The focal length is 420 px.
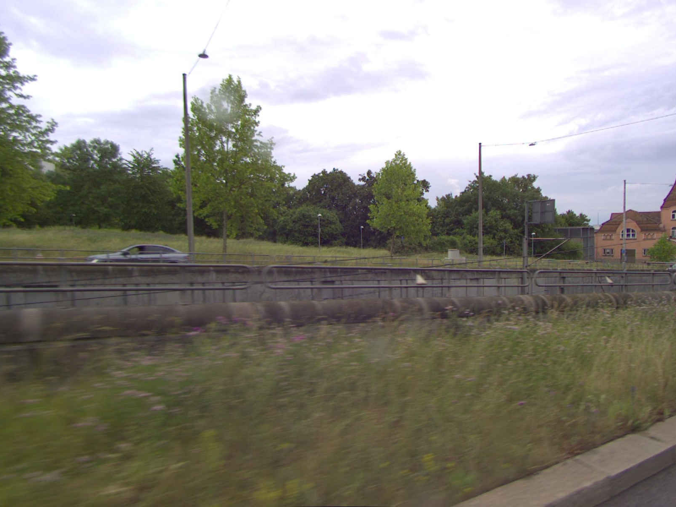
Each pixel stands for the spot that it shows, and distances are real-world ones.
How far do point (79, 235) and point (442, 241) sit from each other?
41938 millimetres

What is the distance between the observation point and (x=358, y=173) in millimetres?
60458

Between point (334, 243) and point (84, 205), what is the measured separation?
3068cm

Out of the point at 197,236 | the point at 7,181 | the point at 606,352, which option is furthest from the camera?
the point at 197,236

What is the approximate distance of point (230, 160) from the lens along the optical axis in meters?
30.4

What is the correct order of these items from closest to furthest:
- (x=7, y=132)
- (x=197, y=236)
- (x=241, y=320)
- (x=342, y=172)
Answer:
(x=241, y=320) → (x=7, y=132) → (x=197, y=236) → (x=342, y=172)

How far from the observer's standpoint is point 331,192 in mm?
61395

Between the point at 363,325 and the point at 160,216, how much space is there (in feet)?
189

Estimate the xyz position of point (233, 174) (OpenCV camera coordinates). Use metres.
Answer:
(-7.38, -5.36, 29.51)

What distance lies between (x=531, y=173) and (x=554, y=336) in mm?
76026

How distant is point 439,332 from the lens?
502 centimetres

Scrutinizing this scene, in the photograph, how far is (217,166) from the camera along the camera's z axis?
33794 millimetres

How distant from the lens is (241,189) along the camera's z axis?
31.4 m

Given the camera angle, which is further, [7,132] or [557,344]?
[7,132]

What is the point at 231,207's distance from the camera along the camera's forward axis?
1101 inches

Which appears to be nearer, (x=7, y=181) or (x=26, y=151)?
(x=7, y=181)

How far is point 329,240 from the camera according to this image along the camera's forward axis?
52.5 meters

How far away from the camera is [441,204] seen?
7409 centimetres

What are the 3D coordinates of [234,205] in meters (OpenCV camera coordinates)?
(-7.50, -3.36, 30.37)

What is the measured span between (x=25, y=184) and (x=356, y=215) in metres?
39.3

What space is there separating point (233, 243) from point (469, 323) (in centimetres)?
3802

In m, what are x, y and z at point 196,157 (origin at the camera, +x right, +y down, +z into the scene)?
(-10.48, -6.86, 31.11)
